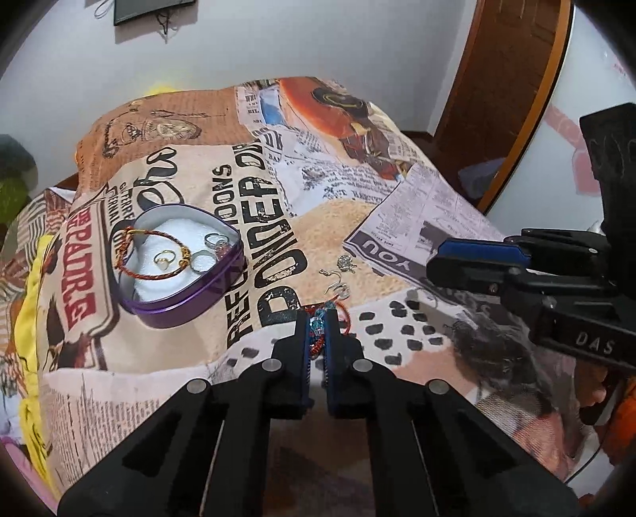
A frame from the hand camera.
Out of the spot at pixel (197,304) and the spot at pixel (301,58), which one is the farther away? the spot at pixel (301,58)
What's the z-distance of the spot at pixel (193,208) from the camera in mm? 187 mm
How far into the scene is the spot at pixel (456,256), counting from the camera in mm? 114 mm
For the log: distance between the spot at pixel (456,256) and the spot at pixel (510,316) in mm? 99 mm
